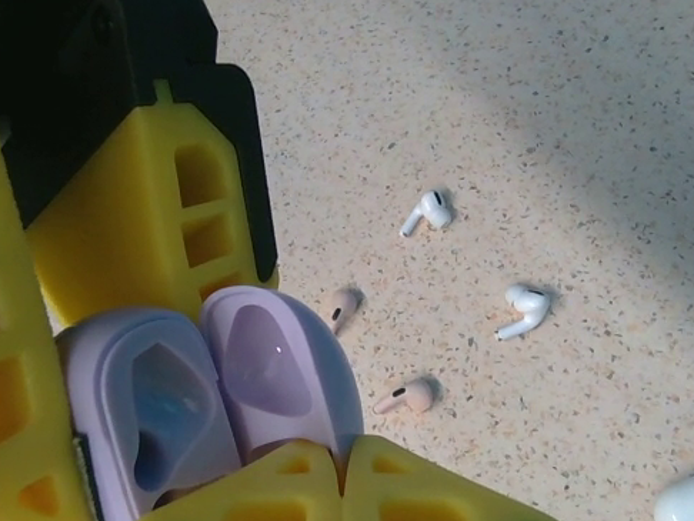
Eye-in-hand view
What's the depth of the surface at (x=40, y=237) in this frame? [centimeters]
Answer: Roughly 10.4 cm
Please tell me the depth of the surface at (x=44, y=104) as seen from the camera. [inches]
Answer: Roughly 3.7 in
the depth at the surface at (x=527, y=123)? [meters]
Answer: Roughly 0.334 m
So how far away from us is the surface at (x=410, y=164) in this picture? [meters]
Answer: Roughly 0.350 m
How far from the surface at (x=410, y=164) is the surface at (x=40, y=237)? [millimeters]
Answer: Roughly 271 mm
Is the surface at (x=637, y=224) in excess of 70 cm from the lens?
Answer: Nope
